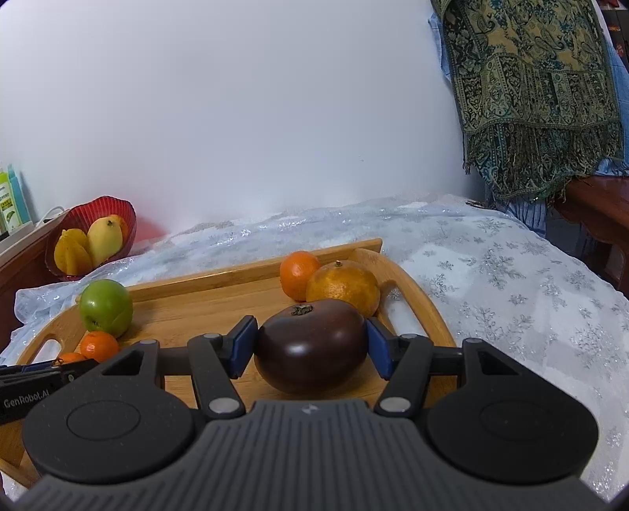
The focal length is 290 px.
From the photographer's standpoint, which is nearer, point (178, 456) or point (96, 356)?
point (178, 456)

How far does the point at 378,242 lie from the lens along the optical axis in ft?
0.955

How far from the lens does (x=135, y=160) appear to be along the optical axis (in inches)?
21.15

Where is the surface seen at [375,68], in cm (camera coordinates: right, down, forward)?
(12.7, -36.4, 49.4)

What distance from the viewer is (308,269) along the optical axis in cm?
23.2

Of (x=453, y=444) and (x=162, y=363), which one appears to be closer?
(x=453, y=444)

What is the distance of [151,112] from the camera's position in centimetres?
49.7

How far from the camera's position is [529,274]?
240 millimetres

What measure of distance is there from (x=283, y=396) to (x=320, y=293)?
74 millimetres

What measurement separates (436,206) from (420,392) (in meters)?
0.449

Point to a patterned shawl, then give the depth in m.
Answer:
[527, 90], 0.398 m

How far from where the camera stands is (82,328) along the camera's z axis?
0.810 ft

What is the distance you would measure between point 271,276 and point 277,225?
18.5cm

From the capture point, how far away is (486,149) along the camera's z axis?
0.438 m

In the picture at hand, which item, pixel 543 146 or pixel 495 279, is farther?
pixel 543 146

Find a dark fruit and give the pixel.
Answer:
(311,346)

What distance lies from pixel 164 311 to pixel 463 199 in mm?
522

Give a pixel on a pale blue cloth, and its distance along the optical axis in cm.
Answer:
(511, 283), 23.3 cm

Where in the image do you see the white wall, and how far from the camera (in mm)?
[256, 110], 521 mm

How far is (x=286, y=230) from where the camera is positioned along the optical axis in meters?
0.445

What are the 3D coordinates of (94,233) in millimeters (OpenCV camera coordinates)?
(-375, -31, 404)

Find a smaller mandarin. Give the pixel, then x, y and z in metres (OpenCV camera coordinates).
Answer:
[298, 273], at (-0.011, 0.018, 0.230)
